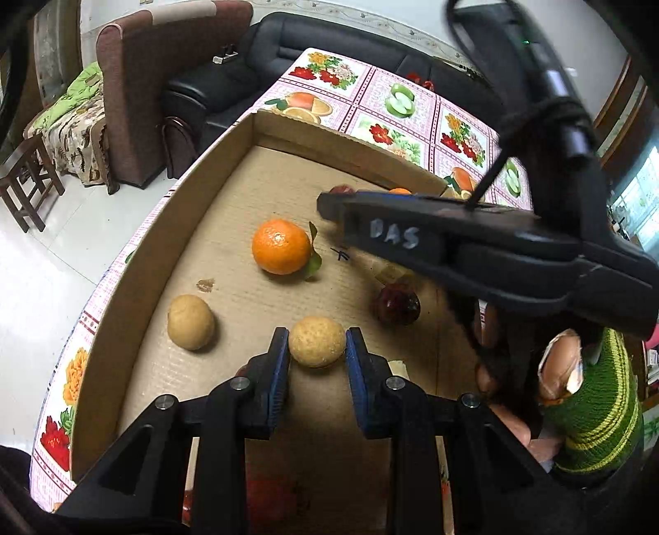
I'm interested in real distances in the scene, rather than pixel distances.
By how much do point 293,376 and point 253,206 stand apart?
124 mm

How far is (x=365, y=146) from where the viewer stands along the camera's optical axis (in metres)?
0.21

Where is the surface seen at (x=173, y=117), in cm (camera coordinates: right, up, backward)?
(-65.5, 69.5, -86.9)

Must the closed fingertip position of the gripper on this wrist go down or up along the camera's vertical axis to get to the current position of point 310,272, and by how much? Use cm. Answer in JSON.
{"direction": "up", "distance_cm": 3.3}

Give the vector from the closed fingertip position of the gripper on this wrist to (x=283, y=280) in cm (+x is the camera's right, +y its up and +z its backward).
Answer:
(-2.1, 2.8, -3.0)

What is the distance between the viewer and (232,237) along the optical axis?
16.7 cm

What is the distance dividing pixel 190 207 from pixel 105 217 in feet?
4.31

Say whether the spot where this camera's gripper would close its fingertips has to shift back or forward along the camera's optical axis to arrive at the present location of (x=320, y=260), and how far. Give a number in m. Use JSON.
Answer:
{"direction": "forward", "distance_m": 0.033}

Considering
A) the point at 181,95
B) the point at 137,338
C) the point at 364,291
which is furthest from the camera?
the point at 181,95

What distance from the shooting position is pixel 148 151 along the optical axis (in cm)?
95.7

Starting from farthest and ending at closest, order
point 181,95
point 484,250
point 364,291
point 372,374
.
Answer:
point 181,95 > point 364,291 > point 372,374 > point 484,250

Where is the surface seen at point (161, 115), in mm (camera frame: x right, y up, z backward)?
(-740, 741, -876)

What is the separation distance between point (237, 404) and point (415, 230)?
7.6 centimetres

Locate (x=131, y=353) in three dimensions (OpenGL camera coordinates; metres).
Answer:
(-0.102, -0.046, -0.107)

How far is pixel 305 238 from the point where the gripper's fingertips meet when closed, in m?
0.05

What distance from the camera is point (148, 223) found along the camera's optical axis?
16.3 centimetres

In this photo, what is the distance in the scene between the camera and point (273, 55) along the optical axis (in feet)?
3.20

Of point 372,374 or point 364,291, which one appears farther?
point 364,291

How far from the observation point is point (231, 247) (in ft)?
0.53

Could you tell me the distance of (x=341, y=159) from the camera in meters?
0.22

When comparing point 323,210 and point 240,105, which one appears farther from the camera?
point 240,105

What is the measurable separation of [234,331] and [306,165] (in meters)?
0.16

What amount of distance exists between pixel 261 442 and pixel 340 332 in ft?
0.24

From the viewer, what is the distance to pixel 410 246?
7.1 cm

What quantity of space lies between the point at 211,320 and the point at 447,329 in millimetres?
167

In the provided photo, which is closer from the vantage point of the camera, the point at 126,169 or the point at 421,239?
the point at 421,239

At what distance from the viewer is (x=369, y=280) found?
17.8cm
